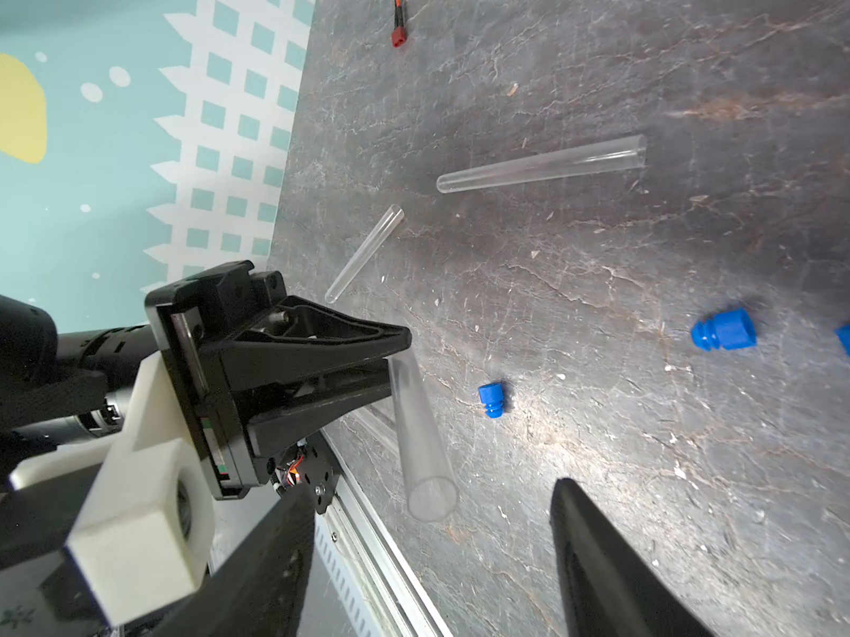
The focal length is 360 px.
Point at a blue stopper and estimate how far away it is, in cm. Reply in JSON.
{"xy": [728, 330], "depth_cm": 15.5}
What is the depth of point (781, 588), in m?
0.15
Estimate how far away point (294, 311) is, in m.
0.20
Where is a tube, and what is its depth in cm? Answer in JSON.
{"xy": [618, 153], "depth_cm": 19.6}
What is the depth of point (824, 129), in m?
0.15
